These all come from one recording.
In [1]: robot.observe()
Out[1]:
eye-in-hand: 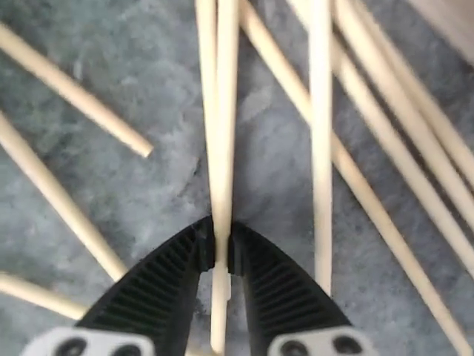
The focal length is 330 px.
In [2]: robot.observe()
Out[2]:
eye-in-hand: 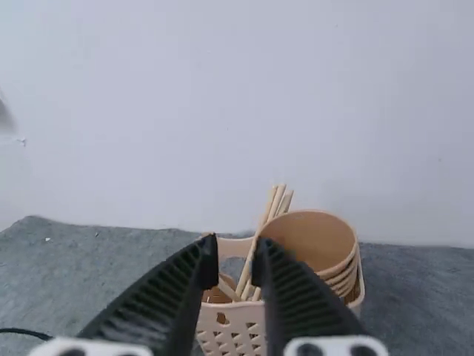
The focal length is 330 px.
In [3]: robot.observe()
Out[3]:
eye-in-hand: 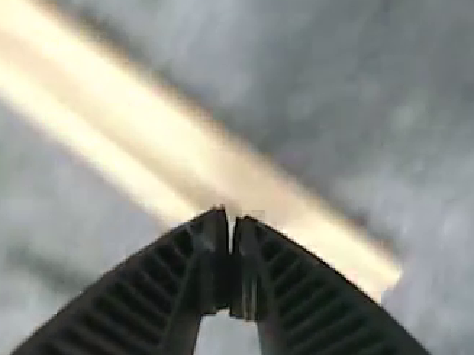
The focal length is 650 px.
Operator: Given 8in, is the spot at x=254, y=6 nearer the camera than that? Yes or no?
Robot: yes
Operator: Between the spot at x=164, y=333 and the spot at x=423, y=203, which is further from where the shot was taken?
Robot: the spot at x=423, y=203
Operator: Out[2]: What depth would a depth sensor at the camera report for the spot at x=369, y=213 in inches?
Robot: approximately 19in
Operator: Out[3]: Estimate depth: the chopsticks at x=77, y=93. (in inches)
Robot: approximately 5in
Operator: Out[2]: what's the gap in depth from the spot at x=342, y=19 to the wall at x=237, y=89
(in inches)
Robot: approximately 3in
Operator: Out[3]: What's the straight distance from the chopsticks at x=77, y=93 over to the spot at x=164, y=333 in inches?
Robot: approximately 2in
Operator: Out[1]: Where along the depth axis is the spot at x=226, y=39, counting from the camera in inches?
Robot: approximately 4in
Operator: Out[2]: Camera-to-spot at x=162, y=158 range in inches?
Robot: approximately 21in
